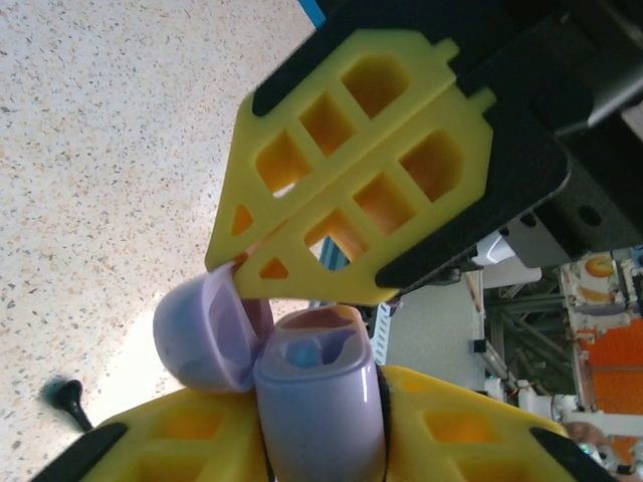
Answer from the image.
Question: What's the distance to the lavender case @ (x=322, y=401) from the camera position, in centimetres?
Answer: 6 centimetres.

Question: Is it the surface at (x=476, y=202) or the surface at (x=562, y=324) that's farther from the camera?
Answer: The surface at (x=562, y=324).

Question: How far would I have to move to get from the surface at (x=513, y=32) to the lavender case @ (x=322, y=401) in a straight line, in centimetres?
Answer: 7 centimetres.

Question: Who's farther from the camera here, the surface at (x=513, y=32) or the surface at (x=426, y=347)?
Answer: The surface at (x=426, y=347).

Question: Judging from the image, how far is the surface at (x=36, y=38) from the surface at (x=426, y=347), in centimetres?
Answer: 61 centimetres.

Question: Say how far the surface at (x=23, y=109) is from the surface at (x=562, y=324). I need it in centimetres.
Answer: 367 centimetres.

